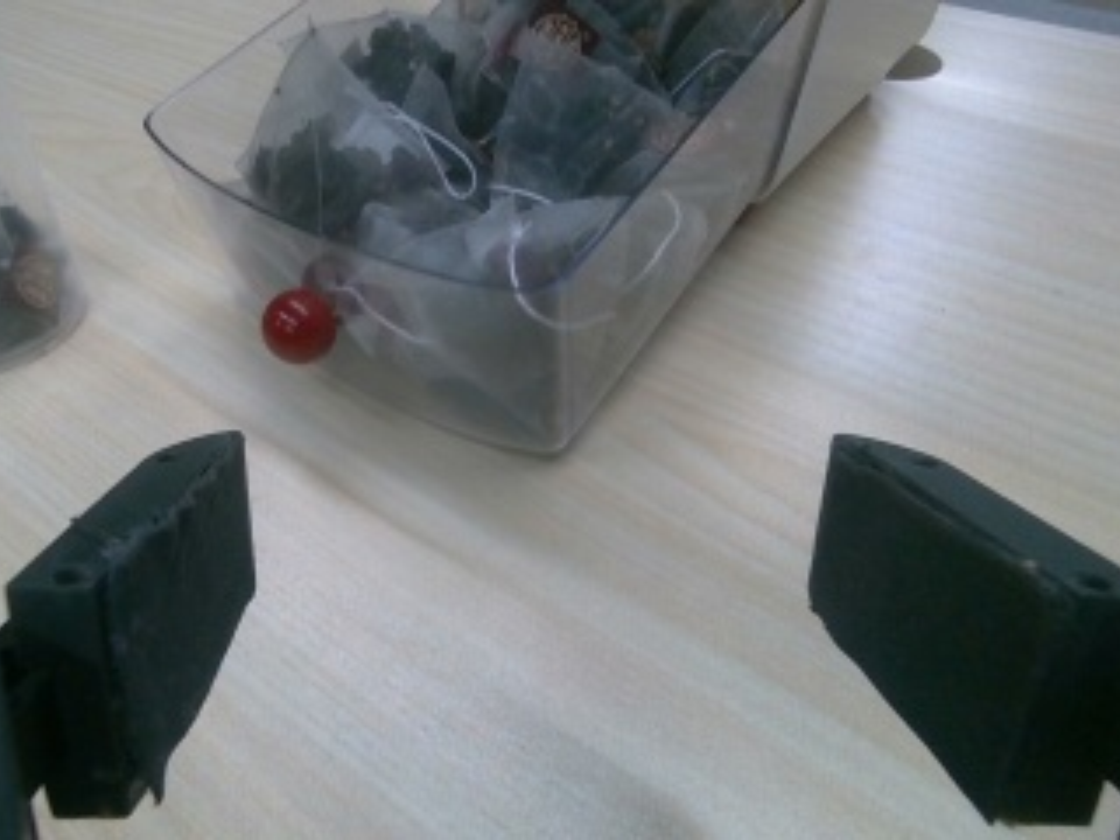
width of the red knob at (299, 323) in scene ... 2 cm
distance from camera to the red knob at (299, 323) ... 17 cm
